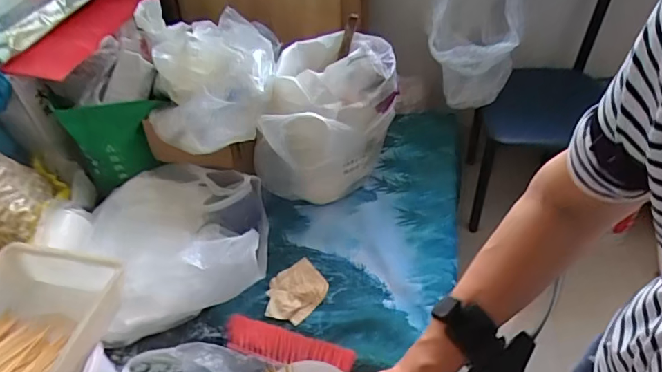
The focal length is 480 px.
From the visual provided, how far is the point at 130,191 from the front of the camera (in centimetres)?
112.7

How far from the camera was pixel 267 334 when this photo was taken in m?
0.91

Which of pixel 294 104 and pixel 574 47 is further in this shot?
pixel 574 47

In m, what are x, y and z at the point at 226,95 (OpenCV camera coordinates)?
(-0.229, -0.197, 1.039)

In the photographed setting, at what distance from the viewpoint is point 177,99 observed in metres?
1.11

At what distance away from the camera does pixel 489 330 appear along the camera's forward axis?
0.40 meters

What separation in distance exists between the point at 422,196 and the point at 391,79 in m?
0.31

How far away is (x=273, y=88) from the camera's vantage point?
103.3 centimetres

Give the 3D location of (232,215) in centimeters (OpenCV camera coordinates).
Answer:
(-22.2, 6.6, 107.1)

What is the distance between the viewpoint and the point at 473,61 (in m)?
1.23

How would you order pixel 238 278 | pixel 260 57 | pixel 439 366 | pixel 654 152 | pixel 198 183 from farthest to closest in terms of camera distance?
pixel 198 183 → pixel 260 57 → pixel 238 278 → pixel 439 366 → pixel 654 152

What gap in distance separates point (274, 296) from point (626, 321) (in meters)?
0.69

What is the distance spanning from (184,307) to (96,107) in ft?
1.63

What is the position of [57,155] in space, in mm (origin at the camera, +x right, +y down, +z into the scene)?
(-661, -74, 1150)

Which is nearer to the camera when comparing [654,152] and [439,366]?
[654,152]

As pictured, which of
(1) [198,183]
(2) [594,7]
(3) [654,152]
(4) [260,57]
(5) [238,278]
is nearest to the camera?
(3) [654,152]

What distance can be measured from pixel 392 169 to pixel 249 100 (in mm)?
436

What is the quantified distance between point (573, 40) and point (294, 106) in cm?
93.8

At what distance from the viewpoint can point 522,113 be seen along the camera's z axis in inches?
60.61

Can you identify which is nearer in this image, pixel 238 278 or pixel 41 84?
pixel 238 278

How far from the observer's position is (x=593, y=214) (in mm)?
395

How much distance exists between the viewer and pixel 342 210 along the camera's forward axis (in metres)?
1.18

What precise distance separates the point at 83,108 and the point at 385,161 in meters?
0.75
